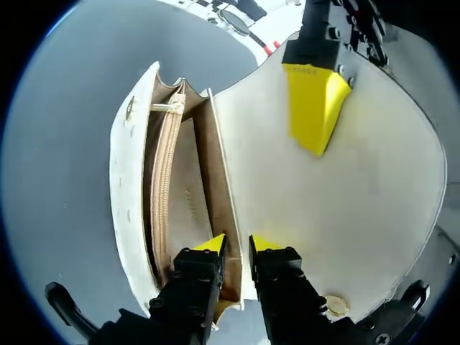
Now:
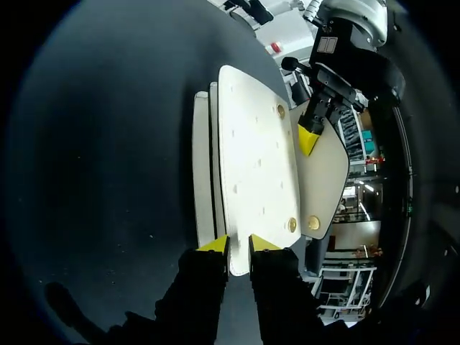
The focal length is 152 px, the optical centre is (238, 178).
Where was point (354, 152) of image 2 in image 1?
hidden
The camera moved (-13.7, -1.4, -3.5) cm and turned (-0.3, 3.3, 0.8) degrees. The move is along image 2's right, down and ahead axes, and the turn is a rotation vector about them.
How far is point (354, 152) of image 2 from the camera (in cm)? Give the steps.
Match in image 1: hidden, so can't triangulate
Estimated depth ~ 197.0 cm
